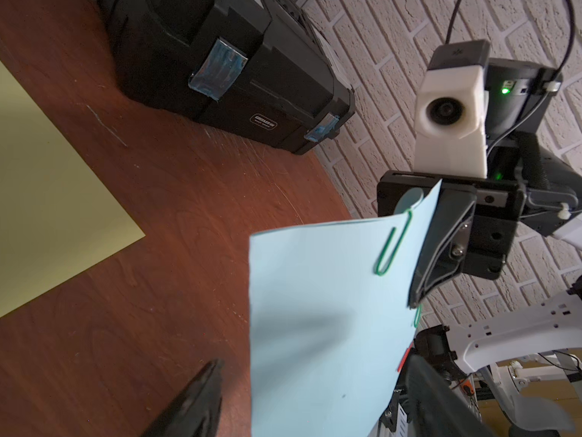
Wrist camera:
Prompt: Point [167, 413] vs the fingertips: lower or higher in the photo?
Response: In the photo, point [167, 413] appears lower than the fingertips.

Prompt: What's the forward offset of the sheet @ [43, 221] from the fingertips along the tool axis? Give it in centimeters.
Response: 13.0 centimeters or so.

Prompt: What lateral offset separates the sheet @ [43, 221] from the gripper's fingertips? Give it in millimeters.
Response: 232 millimeters to the left, approximately.

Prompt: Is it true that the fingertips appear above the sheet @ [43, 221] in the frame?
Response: No.

